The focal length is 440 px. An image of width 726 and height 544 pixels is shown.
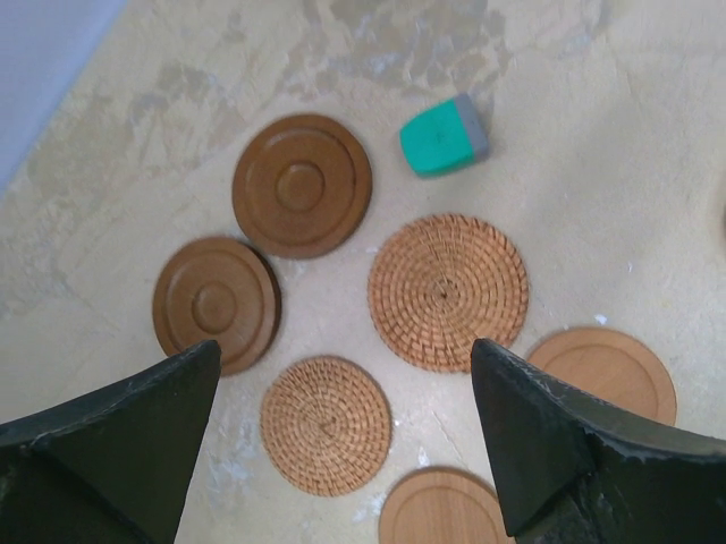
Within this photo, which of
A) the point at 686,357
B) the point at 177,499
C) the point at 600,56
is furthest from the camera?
the point at 600,56

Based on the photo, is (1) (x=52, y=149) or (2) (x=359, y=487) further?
(1) (x=52, y=149)

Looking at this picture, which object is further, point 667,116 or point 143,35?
point 143,35

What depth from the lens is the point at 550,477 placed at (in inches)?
3.40

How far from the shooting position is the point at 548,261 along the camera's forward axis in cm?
28.8

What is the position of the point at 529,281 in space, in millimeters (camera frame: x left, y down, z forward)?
(-106, 4, 290)

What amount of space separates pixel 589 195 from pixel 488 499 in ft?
0.679

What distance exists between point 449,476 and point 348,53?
312 mm

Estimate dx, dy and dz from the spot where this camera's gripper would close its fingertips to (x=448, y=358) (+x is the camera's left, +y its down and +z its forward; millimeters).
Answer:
(-62, 31, 147)

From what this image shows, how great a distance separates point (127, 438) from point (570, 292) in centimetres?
26.5

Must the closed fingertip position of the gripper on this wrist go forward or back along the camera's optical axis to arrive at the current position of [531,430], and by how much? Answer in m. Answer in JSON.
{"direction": "back", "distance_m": 0.052}

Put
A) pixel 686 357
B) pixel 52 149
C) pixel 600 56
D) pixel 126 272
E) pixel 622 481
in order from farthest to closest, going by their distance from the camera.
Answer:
pixel 52 149, pixel 126 272, pixel 600 56, pixel 686 357, pixel 622 481

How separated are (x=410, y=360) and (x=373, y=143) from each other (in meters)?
0.159

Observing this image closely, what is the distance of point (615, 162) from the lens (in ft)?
0.920

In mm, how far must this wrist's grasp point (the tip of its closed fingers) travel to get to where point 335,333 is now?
176

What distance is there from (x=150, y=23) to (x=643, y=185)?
41.7cm

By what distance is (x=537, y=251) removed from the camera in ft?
0.951

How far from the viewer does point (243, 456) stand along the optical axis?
336mm

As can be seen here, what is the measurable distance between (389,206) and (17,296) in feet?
1.182

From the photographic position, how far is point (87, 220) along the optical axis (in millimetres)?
390

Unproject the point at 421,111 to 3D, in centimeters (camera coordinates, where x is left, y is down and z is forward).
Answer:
(-3.8, -11.8, 31.6)

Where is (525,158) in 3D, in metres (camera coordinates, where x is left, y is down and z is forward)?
(-0.105, -0.079, 0.295)

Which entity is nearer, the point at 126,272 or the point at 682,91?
the point at 682,91

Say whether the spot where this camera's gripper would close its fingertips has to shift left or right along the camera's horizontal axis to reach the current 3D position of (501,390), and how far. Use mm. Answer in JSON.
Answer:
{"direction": "right", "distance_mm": 43}

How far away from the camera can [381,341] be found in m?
0.314

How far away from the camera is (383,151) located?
1.054 feet

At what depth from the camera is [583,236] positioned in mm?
283
